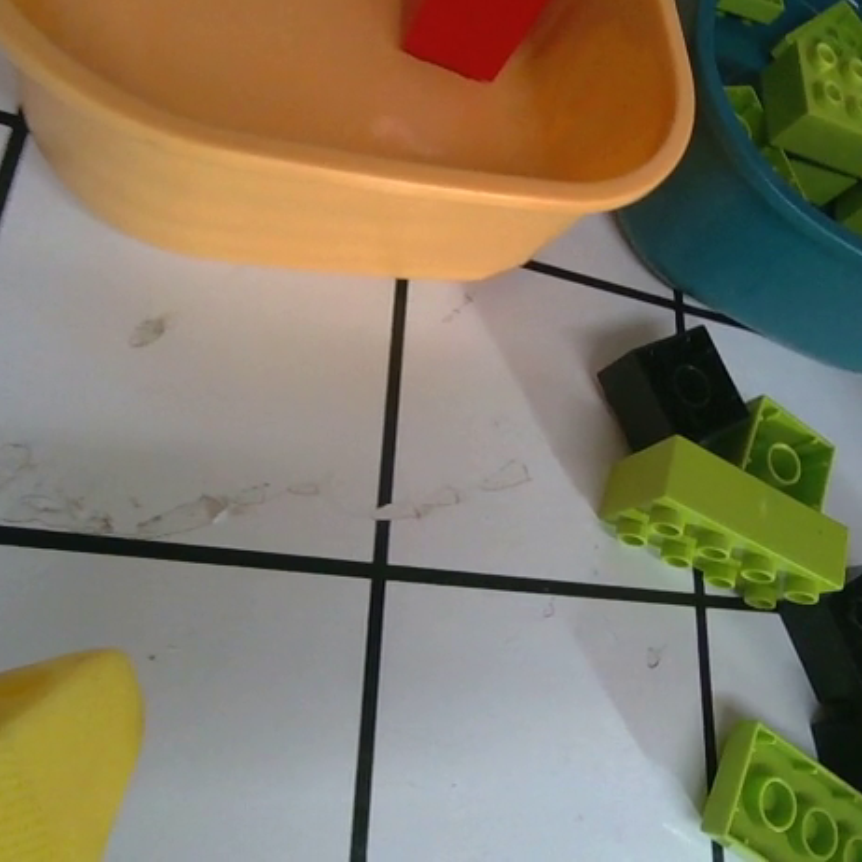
Query: What is the full left/right, up/down, forward/back move of the jaws toward the teal container located at x=726, y=232?
Result: 6.6 cm to the right, 2.6 cm up and 14.8 cm forward to get there.
Query: To have my jaws aim straight at the long lime brick located at x=842, y=116, which way in my camera view: up or down?
Result: Up, toward the long lime brick located at x=842, y=116.
Query: To get my fingers lined up with the long lime brick located at x=842, y=116, which way and how far do I move sideways?
Result: Close to 11.9 cm to the right.
Query: What's the approach-axis offset to the green brick located at x=680, y=502 from the fingertips?
Result: It's 9.2 cm.
Query: side-to-side offset of the green brick located at x=680, y=502 from fingertips
Result: 4.6 cm to the right, more or less.
Query: Please report the distance between the lens and the long lime brick located at x=842, y=116.
Result: Maybe 25.4 cm.
